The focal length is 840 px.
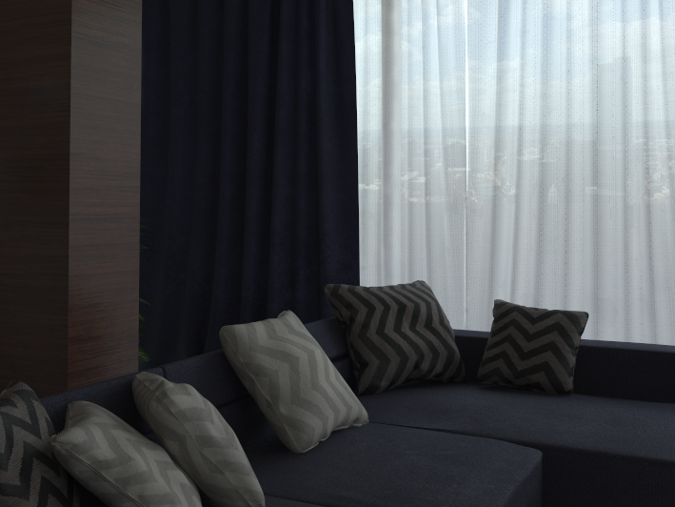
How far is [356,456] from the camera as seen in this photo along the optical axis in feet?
8.53

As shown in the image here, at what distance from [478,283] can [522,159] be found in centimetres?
69

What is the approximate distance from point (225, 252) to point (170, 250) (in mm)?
404

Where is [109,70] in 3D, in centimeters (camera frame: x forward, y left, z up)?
(360, 99, 80)

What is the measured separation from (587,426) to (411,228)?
5.93ft

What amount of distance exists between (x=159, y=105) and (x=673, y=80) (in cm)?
298

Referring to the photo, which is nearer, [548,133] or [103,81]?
[103,81]

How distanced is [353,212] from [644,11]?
1.80 meters

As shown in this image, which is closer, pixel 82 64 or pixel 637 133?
pixel 82 64

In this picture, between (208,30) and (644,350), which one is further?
(208,30)

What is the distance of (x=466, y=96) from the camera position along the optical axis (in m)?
4.43

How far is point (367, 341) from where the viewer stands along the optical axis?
3512mm

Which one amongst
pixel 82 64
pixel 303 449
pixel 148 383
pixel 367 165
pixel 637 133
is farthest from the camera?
pixel 367 165

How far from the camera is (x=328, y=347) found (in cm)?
346

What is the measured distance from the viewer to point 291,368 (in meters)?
2.73

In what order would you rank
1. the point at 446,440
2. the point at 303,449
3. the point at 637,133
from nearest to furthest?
1. the point at 303,449
2. the point at 446,440
3. the point at 637,133

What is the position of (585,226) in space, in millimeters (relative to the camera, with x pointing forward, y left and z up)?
(4243, -1237, 139)

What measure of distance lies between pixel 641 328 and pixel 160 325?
2793 millimetres

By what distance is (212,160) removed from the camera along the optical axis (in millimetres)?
5061

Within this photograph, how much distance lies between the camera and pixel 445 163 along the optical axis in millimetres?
4481

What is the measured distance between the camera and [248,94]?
486 centimetres

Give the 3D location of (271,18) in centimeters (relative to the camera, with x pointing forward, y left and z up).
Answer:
(484, 39, 138)

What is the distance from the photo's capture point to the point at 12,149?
354cm
